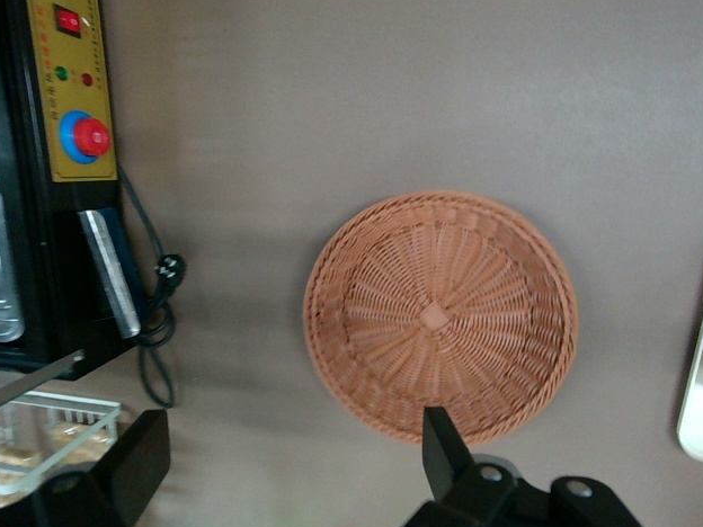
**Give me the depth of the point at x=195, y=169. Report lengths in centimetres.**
54.7 centimetres or so.

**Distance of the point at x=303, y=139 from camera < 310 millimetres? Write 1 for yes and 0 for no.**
0

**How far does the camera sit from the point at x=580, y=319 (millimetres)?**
Its depth is about 494 millimetres.

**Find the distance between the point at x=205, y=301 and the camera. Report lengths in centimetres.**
The point at x=205, y=301 sits about 58.3 centimetres away.

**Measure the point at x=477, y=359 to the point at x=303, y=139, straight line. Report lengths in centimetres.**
roughly 32.9 centimetres

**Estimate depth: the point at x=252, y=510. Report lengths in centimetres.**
Roughly 64.5 centimetres.

